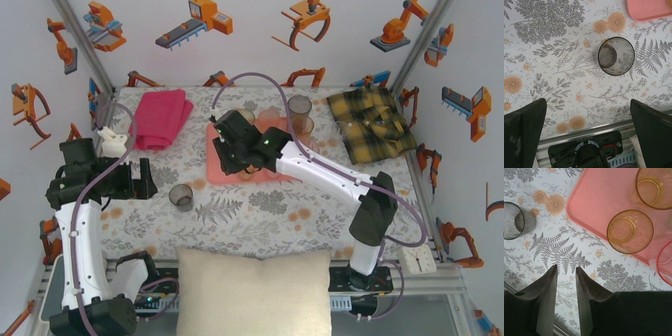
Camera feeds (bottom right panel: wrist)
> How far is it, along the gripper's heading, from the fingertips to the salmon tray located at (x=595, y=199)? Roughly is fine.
20 cm
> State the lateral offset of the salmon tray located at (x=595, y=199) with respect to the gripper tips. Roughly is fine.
Right by 6 cm
